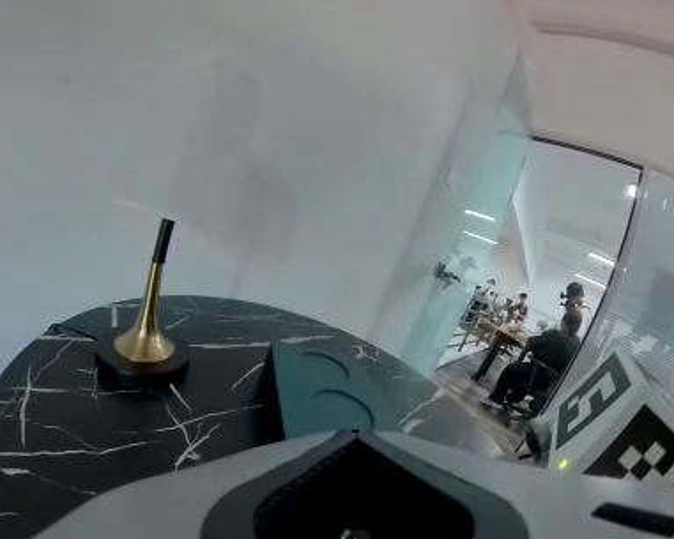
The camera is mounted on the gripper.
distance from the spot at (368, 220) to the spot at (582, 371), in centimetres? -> Roughly 180 cm.
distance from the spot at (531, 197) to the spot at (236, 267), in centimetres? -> Roughly 261 cm.
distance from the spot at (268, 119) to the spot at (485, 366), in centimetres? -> Roughly 344 cm.
